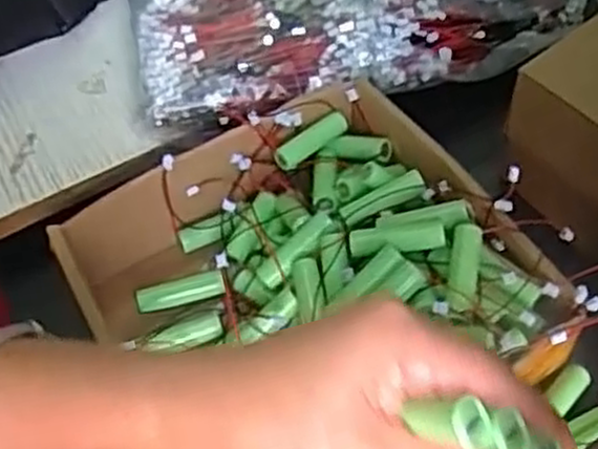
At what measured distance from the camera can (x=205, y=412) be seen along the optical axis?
0.883 feet

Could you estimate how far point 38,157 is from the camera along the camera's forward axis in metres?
0.520

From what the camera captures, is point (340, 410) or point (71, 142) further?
point (71, 142)

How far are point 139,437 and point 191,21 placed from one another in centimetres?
30.5

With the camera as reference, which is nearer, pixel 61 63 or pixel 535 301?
pixel 535 301

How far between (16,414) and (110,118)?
271 millimetres

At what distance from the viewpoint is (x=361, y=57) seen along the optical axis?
0.505m

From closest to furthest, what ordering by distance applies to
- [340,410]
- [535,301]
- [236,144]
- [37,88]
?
[340,410]
[535,301]
[236,144]
[37,88]

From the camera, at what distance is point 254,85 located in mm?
498

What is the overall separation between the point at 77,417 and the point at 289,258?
0.558 ft

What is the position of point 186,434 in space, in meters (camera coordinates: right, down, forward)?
(-0.035, 0.067, 0.275)

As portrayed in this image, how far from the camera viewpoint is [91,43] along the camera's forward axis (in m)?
0.573

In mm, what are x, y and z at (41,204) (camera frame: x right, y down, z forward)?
(-149, -13, 495)

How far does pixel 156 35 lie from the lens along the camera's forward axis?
51.0 centimetres

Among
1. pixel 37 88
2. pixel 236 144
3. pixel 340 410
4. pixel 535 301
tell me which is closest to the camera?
pixel 340 410

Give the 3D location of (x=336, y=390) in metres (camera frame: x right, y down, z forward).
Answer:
(0.012, 0.052, 0.264)

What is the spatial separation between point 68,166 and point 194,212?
8.0 cm

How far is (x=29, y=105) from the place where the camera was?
546 millimetres

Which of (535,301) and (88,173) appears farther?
(88,173)

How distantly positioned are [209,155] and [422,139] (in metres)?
0.123

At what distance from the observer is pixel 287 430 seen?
26.6cm

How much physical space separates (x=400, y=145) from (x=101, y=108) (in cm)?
20.1

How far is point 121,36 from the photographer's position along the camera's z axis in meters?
0.568
